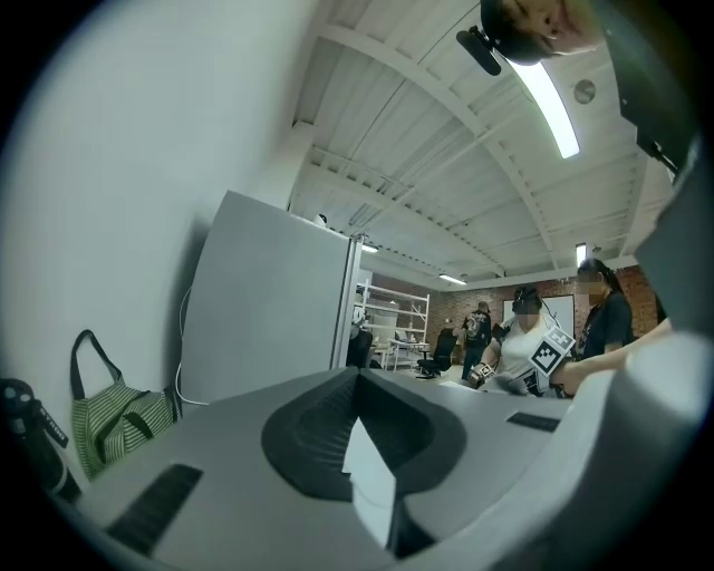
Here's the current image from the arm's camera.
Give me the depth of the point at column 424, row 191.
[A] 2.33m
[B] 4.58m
A
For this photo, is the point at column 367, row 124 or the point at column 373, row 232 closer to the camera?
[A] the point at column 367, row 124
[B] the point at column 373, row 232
A
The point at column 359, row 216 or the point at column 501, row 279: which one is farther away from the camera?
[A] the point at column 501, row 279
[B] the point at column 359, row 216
A
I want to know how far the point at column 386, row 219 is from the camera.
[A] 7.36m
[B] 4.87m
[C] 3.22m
C
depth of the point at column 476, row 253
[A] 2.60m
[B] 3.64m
B
